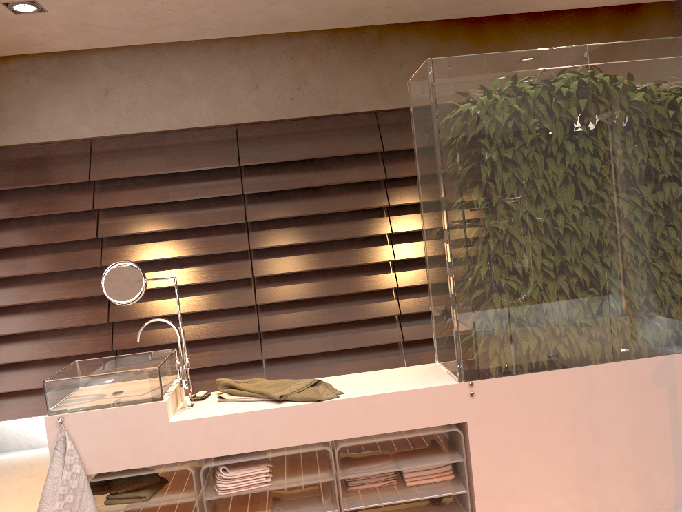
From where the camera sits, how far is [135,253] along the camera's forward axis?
409 cm

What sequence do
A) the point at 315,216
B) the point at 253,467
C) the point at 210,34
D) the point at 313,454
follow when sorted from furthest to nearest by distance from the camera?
the point at 315,216 > the point at 210,34 > the point at 313,454 > the point at 253,467

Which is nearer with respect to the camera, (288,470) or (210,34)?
(288,470)

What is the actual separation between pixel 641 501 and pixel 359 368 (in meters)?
2.15

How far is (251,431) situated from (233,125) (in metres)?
2.55

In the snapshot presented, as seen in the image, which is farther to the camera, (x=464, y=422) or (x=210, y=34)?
(x=210, y=34)

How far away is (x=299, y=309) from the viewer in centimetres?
424

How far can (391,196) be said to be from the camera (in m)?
4.23

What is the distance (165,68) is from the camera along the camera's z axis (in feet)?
13.5

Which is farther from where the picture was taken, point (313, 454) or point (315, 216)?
point (315, 216)

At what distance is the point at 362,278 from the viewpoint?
4252 millimetres

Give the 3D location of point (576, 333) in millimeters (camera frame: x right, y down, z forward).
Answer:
(895, 295, 2316)

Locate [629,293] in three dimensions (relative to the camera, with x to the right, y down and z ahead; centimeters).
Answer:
(110, 14, 233)

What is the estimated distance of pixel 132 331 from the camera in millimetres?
4138

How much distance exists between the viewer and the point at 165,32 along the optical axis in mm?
3679

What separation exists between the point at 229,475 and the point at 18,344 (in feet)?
8.38

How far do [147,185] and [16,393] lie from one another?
166 centimetres

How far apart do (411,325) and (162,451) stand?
7.89 ft

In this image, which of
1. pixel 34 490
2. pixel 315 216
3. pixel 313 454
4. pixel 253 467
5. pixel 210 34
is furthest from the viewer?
pixel 315 216

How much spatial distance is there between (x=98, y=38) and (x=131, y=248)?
133 cm

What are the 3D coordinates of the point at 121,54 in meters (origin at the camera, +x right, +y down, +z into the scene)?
(-1.46, -1.34, 4.07)

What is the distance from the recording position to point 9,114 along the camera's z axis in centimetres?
403

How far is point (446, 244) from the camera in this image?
7.40ft
